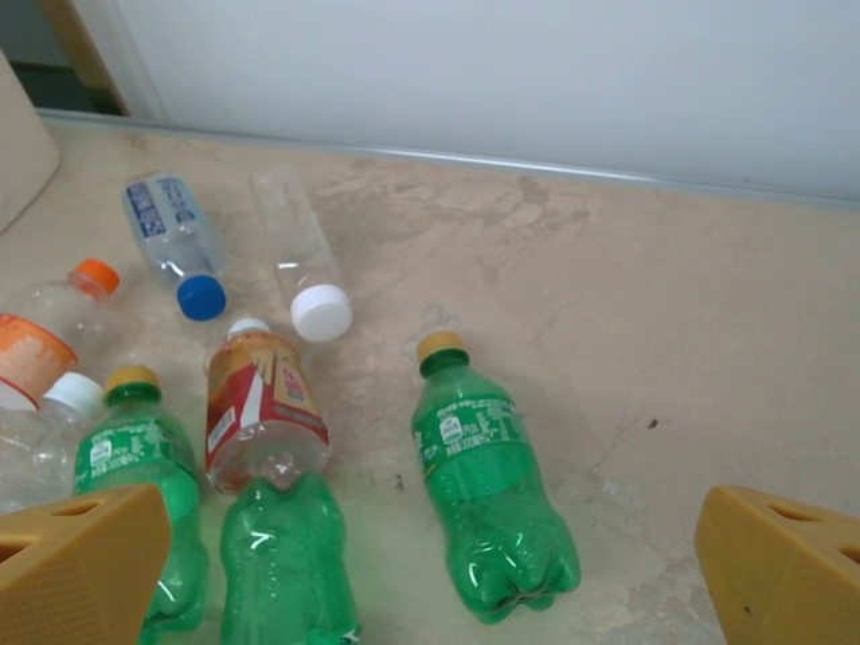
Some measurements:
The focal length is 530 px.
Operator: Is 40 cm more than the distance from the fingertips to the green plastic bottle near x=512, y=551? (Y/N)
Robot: Y
